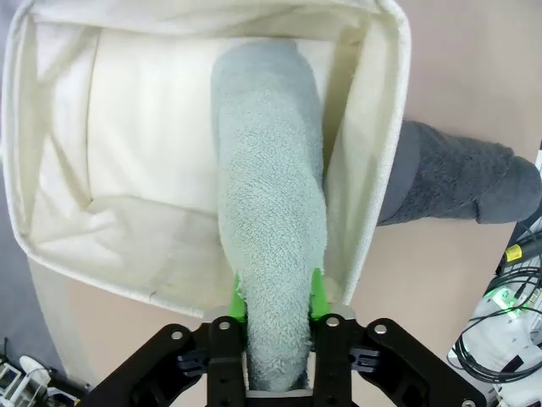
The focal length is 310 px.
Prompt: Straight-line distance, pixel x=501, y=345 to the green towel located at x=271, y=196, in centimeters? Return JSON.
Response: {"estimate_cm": 58.7}

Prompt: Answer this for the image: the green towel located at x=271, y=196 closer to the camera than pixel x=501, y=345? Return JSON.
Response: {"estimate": true}

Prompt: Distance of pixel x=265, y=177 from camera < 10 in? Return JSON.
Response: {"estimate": true}

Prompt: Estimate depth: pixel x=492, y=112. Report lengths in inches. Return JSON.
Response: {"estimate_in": 10.4}

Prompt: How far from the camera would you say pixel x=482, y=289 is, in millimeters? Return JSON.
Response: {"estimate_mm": 349}

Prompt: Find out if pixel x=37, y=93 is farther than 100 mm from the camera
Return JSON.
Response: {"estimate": true}

